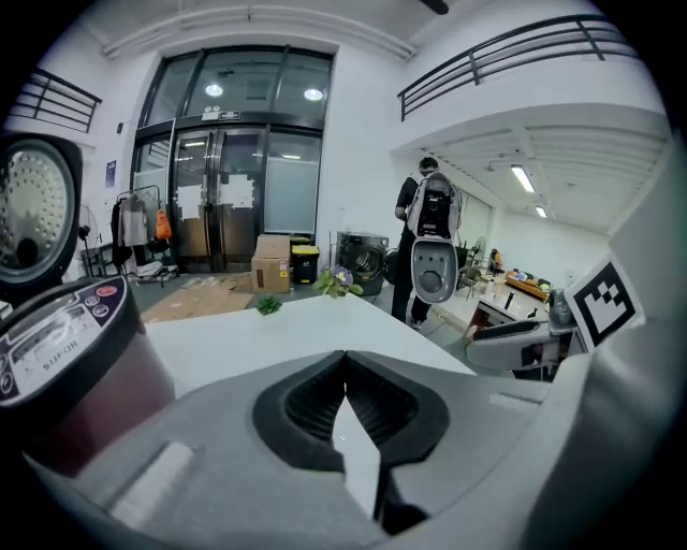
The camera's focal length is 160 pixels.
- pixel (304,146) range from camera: 2.28 m
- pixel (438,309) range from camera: 2.17 m
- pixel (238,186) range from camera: 2.14 m
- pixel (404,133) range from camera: 2.02 m
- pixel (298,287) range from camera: 2.32 m
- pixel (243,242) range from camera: 2.47 m
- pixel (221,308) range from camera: 1.54 m
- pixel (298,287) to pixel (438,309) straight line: 2.10 m
